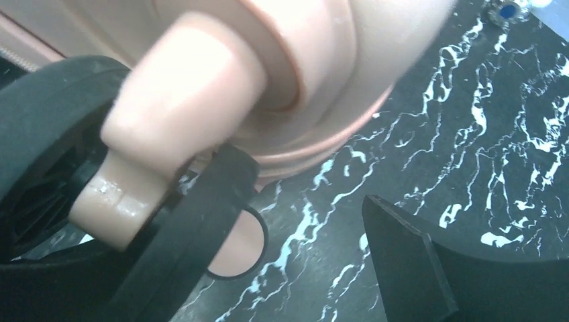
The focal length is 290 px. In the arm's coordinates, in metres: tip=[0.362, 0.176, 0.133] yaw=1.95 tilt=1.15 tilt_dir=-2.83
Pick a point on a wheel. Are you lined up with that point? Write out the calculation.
Wheel: at (56, 102)
Going straight down, the gripper lands at: (260, 219)
Offset right in the picture: about -0.068 m
Offset up in the picture: about 0.012 m
Picture right, in the arm's axes = (cos(yaw), sin(yaw)) = (cos(1.95), sin(1.95)) = (-0.370, 0.929)
Picture up, in the arm's axes = (-sin(yaw), cos(yaw)) = (-0.929, -0.370)
Move = offset right * picture right + offset up * picture up = -0.068 * (-0.370, 0.929) + 0.012 * (-0.929, -0.370) = (0.014, -0.068) m
New position = tip + move = (0.362, 0.176) + (0.014, -0.068) = (0.376, 0.108) m
Length of the move = sqrt(0.014^2 + (-0.068)^2) = 0.069 m
Lined up (within 0.02 m)? 0.069 >= 0.02, so no
